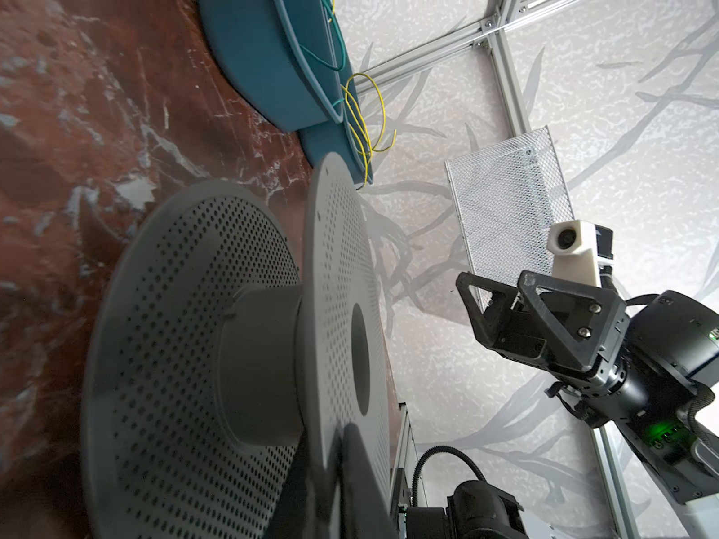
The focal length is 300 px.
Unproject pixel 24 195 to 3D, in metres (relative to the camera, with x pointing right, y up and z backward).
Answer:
(-0.110, 0.023, -0.089)

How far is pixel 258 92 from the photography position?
0.24 m

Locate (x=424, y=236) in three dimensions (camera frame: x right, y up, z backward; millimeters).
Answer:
(149, 73, -732)

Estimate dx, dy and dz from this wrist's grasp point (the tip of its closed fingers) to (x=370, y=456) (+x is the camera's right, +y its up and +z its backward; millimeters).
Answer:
(14, -28, -44)

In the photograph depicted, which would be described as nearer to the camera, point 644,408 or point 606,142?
point 644,408

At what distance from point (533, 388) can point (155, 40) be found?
79.7 centimetres

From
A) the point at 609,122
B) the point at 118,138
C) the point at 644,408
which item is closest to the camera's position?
the point at 118,138

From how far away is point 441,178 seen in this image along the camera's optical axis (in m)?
0.73

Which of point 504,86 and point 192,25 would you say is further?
point 504,86

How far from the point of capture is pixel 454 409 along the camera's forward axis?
717mm

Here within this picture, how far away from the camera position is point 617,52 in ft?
2.16

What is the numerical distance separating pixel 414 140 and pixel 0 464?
30.68 inches

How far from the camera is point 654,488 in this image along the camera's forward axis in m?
0.64

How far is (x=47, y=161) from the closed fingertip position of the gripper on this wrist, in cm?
13.3

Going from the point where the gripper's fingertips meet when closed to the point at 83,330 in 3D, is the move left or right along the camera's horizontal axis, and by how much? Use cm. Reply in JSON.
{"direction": "left", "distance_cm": 8.8}

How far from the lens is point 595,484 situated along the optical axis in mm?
662

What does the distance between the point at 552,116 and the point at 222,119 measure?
0.72 meters

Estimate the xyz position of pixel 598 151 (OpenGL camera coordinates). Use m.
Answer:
(0.482, 0.226, -0.666)

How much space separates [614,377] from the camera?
300 mm

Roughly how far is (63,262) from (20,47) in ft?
0.24

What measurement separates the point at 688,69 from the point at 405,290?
661 mm

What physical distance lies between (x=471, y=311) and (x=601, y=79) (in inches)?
25.34

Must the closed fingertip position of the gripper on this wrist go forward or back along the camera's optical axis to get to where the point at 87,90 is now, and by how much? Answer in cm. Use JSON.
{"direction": "forward", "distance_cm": 2.3}

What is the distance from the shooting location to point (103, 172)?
4.60 inches

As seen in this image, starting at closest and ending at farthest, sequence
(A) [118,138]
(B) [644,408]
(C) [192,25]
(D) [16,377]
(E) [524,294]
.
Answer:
(D) [16,377], (A) [118,138], (C) [192,25], (E) [524,294], (B) [644,408]

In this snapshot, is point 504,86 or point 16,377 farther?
point 504,86

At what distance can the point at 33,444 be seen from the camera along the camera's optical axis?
8.0 centimetres
